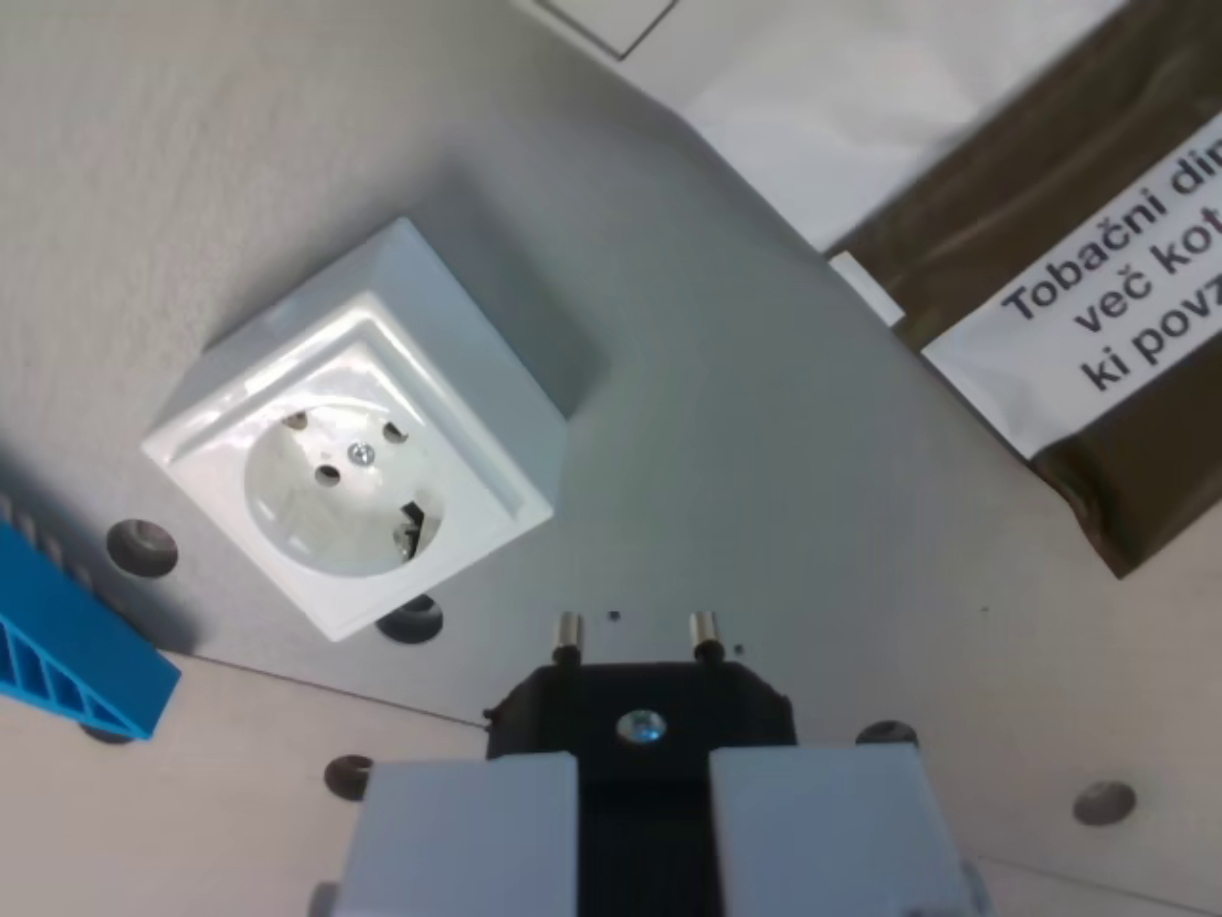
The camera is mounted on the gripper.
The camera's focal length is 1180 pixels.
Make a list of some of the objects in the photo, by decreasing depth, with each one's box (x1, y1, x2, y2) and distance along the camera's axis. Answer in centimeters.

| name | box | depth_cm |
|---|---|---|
| blue plastic part | [0, 523, 179, 739] | 28.3 |
| brown tobacco pouch | [832, 0, 1222, 577] | 25.7 |
| white power socket | [143, 220, 565, 640] | 25.0 |

